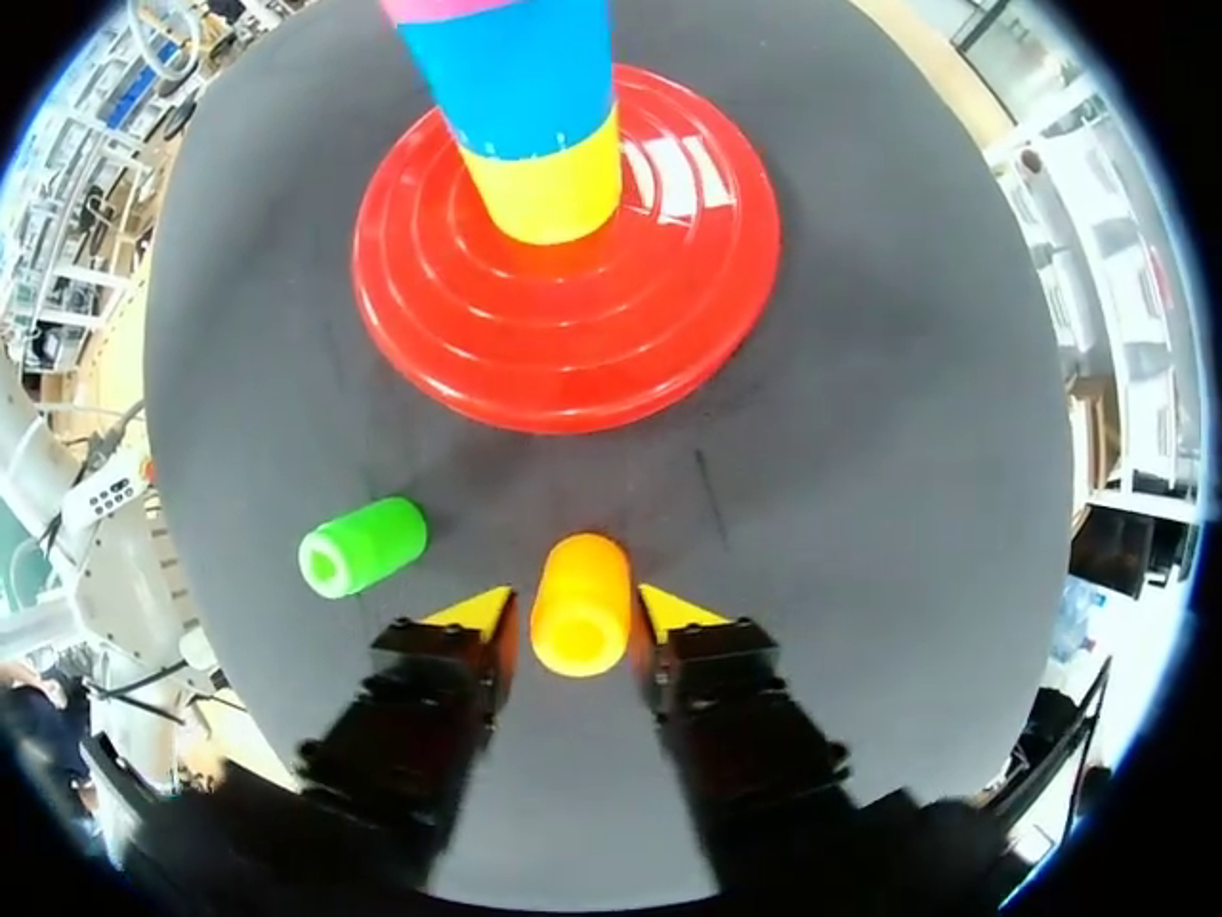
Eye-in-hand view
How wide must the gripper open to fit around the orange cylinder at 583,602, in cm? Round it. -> 3 centimetres
